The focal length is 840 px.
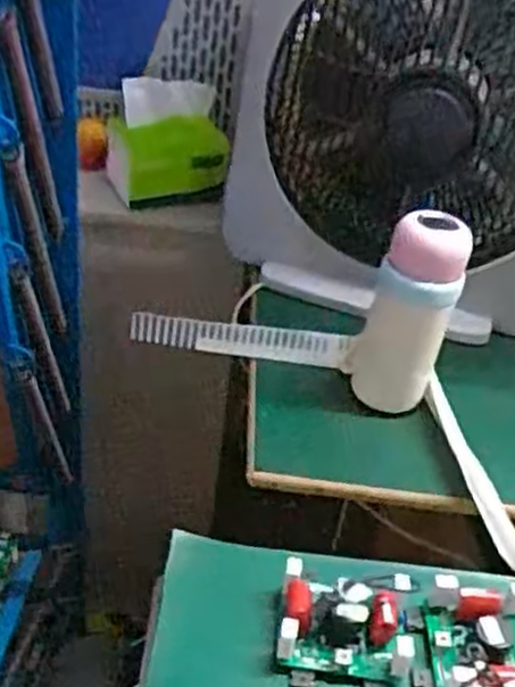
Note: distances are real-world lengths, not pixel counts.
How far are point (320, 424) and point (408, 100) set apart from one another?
330 mm

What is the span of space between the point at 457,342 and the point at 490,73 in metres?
0.268

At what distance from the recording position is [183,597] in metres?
0.576

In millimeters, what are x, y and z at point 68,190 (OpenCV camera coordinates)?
(-198, -158, 892)

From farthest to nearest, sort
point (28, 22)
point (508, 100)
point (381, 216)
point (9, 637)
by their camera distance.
point (9, 637), point (381, 216), point (508, 100), point (28, 22)

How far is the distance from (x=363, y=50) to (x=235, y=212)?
0.252 metres

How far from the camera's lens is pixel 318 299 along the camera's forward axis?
0.951 m

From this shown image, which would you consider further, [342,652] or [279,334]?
[279,334]

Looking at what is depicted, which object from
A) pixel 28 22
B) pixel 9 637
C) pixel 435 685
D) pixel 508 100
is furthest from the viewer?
pixel 9 637

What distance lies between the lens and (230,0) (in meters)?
1.096

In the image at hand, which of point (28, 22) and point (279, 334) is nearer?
point (28, 22)

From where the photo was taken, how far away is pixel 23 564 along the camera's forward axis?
1.133 meters

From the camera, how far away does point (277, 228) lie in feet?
3.274

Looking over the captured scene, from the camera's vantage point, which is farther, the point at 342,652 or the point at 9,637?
the point at 9,637

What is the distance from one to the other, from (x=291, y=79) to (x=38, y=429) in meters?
0.496

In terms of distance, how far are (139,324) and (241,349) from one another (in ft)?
0.339

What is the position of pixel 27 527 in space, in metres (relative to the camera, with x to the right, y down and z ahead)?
(-0.329, 0.263, 1.172)

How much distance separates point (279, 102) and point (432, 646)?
0.595 metres

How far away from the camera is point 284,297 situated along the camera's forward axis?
959mm

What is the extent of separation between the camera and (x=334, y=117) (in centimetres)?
89.7

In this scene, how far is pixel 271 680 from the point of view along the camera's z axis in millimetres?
526

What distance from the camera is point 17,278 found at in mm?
849

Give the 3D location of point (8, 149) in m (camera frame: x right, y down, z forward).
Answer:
(-0.228, -0.176, 0.782)
